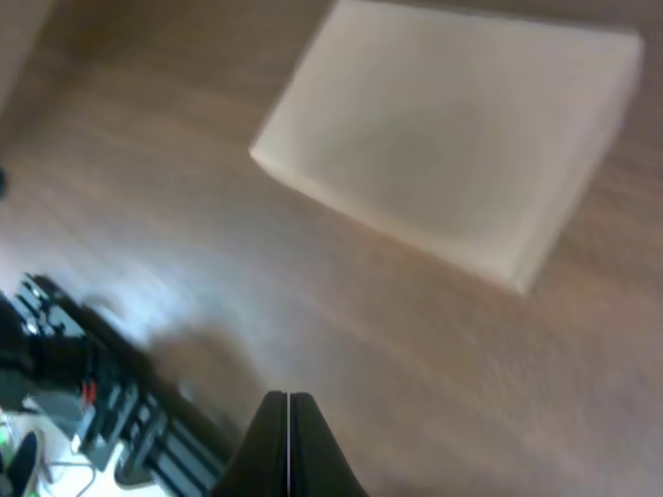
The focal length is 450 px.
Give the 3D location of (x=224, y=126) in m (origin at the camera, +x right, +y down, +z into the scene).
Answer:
(-0.123, -0.140, 0.502)

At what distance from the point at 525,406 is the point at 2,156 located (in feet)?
2.865

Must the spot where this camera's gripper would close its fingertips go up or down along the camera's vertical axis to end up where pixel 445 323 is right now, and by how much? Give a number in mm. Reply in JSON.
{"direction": "down", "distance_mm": 22}

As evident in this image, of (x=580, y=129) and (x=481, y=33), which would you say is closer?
(x=580, y=129)

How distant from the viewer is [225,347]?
428 millimetres

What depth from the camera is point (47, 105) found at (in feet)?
2.315

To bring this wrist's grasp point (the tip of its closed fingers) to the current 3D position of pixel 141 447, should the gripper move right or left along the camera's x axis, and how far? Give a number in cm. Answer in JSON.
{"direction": "left", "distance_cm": 17.3}

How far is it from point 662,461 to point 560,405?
5.5 centimetres

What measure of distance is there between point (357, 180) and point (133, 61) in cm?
50.5

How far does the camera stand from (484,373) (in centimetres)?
32.6

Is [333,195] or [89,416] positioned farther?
[89,416]

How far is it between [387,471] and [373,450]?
0.017 m

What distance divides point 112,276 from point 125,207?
90mm

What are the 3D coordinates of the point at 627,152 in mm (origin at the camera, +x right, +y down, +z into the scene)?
(201, -65, 322)

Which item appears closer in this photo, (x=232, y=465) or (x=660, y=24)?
(x=232, y=465)

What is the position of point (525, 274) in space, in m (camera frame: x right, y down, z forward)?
(0.133, 0.018, 0.323)

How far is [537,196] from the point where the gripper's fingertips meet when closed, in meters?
0.194

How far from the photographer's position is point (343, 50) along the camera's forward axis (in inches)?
12.58

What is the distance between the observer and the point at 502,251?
9.46 inches

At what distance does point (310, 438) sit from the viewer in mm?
71

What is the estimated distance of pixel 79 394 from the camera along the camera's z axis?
0.447 meters

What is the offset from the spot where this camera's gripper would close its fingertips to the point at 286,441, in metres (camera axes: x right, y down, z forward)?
(0.002, -0.004, -0.023)

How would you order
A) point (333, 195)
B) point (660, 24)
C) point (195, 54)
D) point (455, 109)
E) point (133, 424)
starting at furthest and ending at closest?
point (195, 54)
point (133, 424)
point (660, 24)
point (333, 195)
point (455, 109)

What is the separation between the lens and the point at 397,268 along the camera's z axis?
1.223ft

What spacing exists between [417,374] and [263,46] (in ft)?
1.283

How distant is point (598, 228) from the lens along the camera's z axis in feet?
1.043

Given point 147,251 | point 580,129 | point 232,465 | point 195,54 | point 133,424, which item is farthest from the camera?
point 195,54
